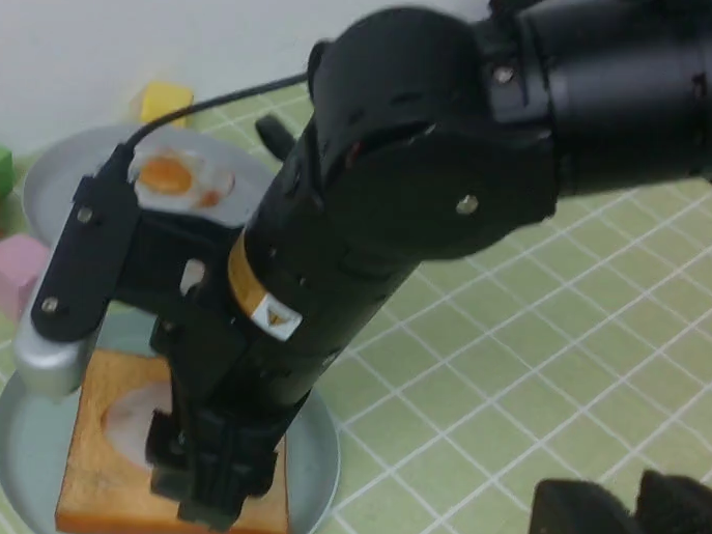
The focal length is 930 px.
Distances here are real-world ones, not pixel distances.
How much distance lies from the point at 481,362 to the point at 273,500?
0.229 m

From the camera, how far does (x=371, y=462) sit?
56.6cm

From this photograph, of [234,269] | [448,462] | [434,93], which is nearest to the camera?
[434,93]

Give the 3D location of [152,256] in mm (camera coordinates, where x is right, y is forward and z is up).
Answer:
(-74, 338, 4)

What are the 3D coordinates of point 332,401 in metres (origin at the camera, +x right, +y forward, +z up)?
(-0.015, 0.597, -0.086)

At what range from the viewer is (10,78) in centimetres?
63.5

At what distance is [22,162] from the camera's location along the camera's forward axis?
2.243 feet

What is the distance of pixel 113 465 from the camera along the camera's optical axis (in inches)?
18.23

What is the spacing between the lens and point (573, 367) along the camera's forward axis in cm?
68.5

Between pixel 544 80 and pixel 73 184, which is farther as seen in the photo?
pixel 73 184

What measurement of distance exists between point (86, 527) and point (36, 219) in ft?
0.902

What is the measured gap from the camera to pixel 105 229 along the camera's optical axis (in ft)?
1.099

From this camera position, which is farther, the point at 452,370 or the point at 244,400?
the point at 452,370

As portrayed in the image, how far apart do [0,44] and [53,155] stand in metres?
0.099

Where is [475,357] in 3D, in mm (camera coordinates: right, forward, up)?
(83, 667, -64)

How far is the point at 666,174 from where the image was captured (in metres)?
0.279

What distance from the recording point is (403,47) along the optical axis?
27.5 cm

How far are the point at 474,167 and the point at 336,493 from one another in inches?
12.70

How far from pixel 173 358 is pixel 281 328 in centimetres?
5.8

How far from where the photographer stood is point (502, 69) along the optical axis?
0.893ft

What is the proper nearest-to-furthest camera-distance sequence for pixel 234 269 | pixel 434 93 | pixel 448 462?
pixel 434 93
pixel 234 269
pixel 448 462

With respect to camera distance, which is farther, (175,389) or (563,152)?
(175,389)

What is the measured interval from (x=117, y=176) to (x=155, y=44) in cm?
39.6
